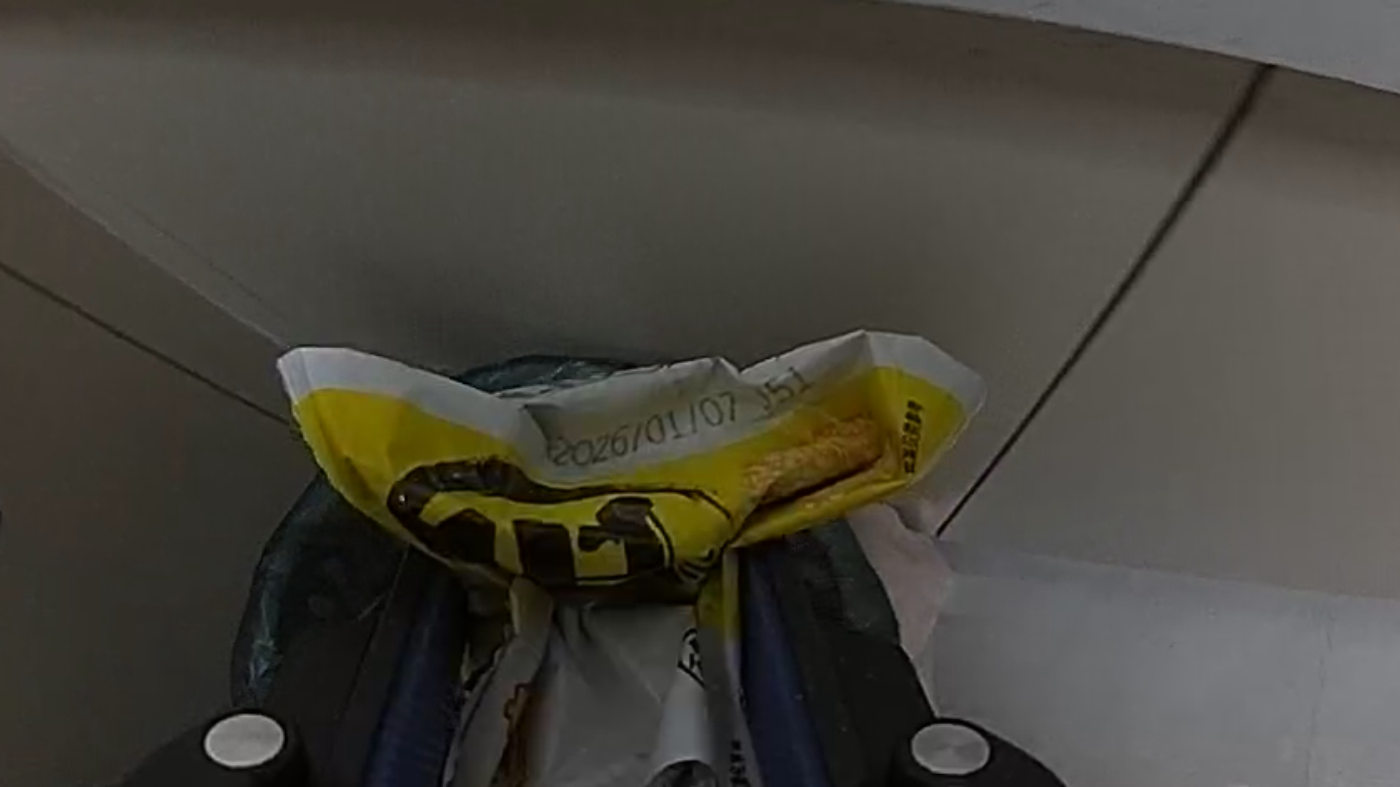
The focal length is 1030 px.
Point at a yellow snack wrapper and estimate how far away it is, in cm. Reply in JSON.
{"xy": [618, 498], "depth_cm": 10.8}
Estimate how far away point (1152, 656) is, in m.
0.781
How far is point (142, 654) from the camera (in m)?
0.532
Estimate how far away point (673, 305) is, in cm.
37.2
